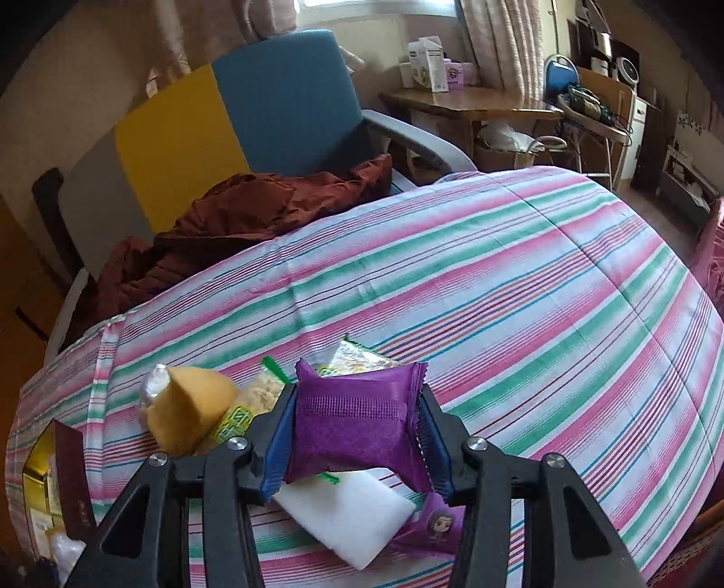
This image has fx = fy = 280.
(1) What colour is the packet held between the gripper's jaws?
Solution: Purple
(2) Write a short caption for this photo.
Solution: Gripper holding a packet above a table
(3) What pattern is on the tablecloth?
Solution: Multicoloured stripes
(4) I want to know how far the wooden desk at pixel (462,102) is from the camera. Round it.
Solution: approximately 61 cm
(5) Along the viewing direction, how far away is the white block at pixel (349,520)? Round it.
Solution: approximately 14 cm
